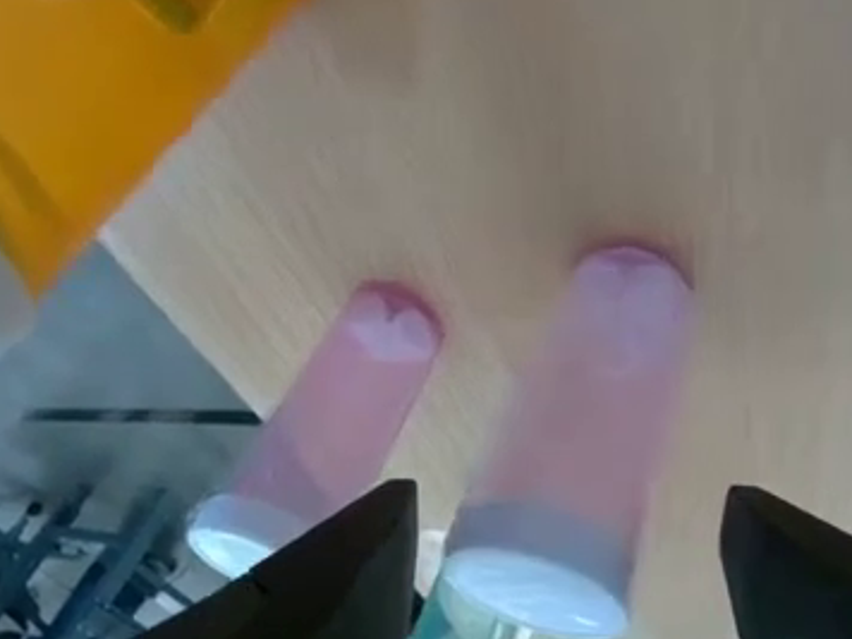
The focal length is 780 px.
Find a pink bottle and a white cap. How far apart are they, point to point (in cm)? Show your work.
Pink bottle: at (314, 460), depth ≈ 14.1 cm
White cap: at (240, 527), depth ≈ 13.0 cm
Gap across the image ≈ 1.4 cm
Depth gap = 14.1 - 13.0 = 1.1 cm
Distance = √(gap across the image² + depth gap²) = √(1.4² + 1.1²) = 1.8 cm
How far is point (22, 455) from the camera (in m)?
3.165
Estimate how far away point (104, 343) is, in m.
2.189
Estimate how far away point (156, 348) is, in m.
2.108
